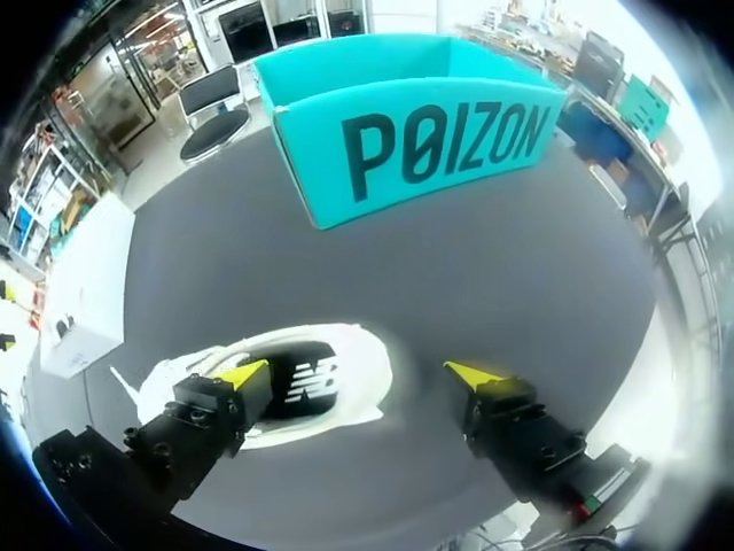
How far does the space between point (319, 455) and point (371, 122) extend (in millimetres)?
305

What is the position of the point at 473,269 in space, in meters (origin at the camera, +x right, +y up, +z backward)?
(0.126, 0.010, -0.247)

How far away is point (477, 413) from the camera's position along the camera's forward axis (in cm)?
6.7

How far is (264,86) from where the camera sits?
0.545ft

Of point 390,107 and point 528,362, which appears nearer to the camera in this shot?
point 390,107

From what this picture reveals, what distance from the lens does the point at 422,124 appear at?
0.190 metres

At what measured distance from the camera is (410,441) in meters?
0.186

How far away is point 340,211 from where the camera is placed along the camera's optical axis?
264 mm

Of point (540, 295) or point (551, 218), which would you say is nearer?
point (540, 295)

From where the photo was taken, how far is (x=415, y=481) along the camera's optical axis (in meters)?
0.167

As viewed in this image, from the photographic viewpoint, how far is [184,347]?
23.6cm

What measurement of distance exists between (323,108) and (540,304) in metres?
0.296

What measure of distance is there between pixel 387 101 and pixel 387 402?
264 mm

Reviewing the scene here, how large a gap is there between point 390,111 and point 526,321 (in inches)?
9.94

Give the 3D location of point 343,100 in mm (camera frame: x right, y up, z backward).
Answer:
(-12, 136, -148)

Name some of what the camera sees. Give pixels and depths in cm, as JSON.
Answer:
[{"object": "open teal box", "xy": [413, 109], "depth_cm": 17.2}]

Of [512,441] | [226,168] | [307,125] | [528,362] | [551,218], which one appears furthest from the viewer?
[226,168]

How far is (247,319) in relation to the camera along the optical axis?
0.245m
